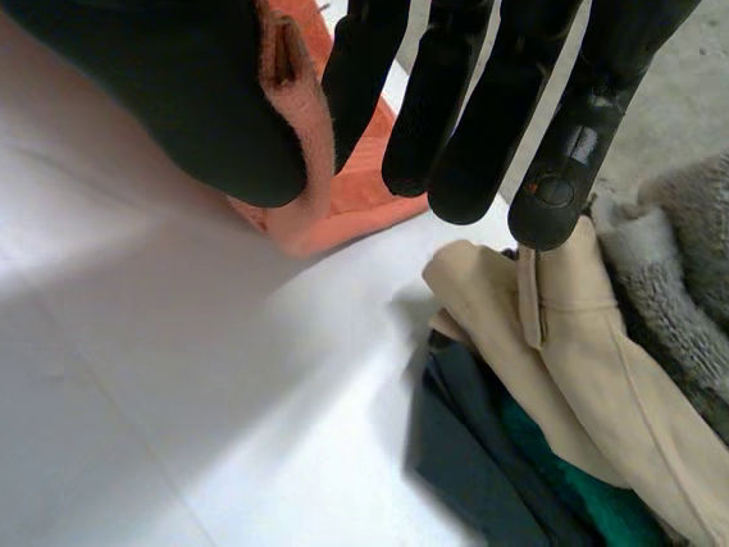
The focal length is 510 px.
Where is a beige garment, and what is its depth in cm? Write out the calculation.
Position in the image: (627, 402)
Edges: (589, 432), (670, 381)
Apparent size = sqrt((670 - 589)^2 + (432 - 381)^2) = 96 px
True size ≈ 3.7 cm
Depth = focal length * true size / apparent size = 510 * 3.7 / 96 = 19.7 cm
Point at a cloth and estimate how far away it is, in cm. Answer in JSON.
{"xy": [618, 514], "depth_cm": 21.7}
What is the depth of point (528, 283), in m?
0.21
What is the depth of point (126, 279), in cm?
18.4
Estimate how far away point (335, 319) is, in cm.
25.6
